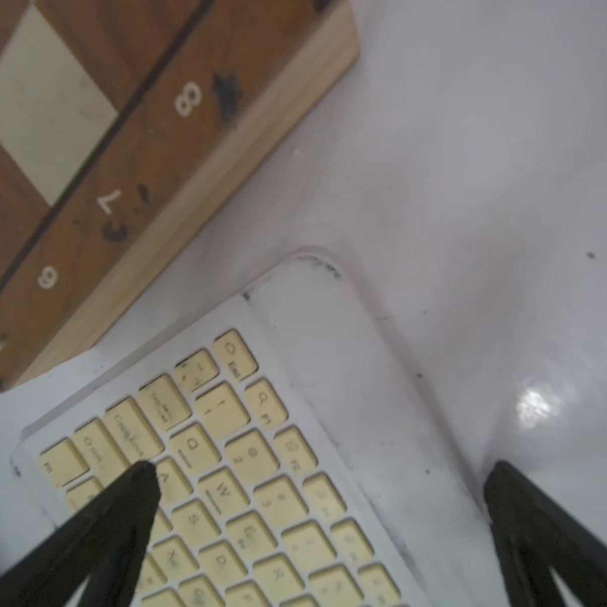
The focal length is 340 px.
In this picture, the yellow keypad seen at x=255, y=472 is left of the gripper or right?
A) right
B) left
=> B
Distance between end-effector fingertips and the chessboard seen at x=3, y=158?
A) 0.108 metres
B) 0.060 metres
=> A
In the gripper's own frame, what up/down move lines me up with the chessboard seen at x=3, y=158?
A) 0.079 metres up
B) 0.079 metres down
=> A
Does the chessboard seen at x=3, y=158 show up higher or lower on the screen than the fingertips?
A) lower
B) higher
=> B
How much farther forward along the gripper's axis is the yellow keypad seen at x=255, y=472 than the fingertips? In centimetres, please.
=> 1.5 centimetres
